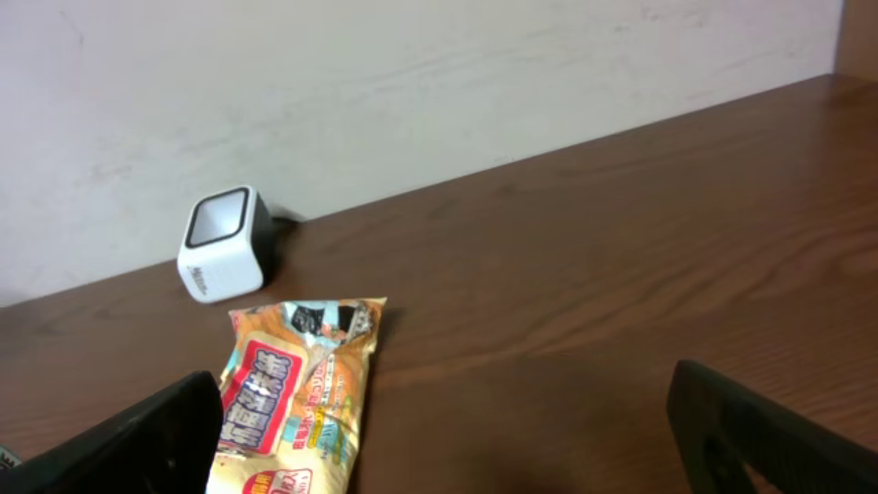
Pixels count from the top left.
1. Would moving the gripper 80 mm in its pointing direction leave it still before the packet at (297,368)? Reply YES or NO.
YES
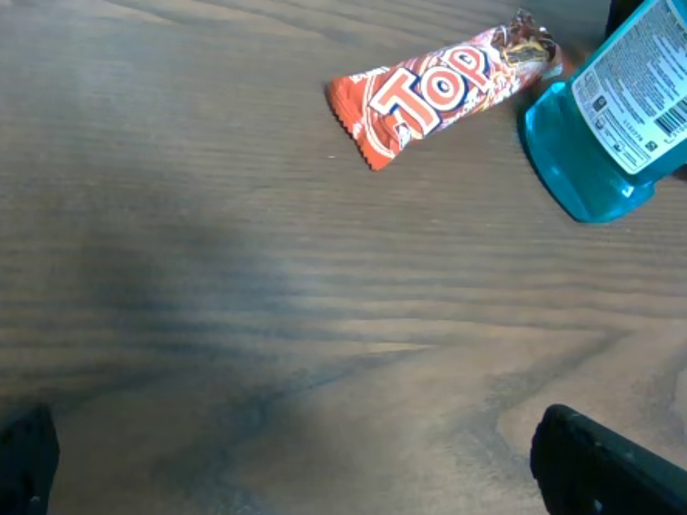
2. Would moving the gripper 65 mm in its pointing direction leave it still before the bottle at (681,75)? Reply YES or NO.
YES
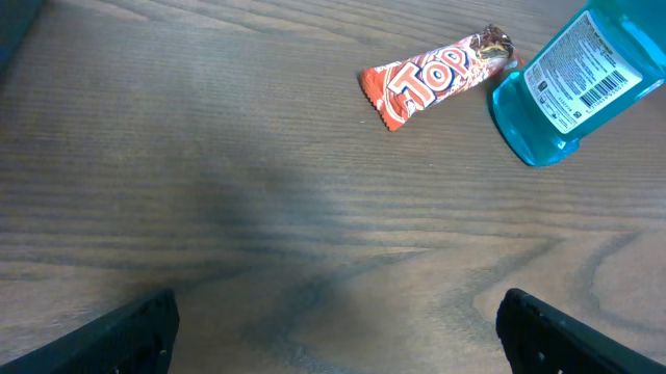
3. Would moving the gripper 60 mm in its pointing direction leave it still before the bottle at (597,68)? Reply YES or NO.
YES
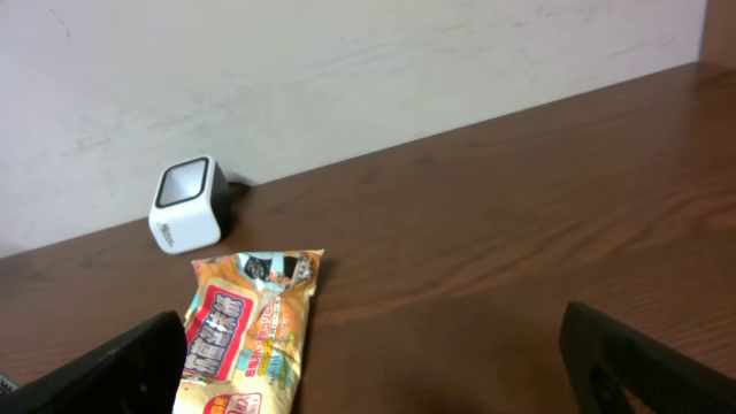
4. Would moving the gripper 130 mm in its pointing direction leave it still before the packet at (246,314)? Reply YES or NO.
YES
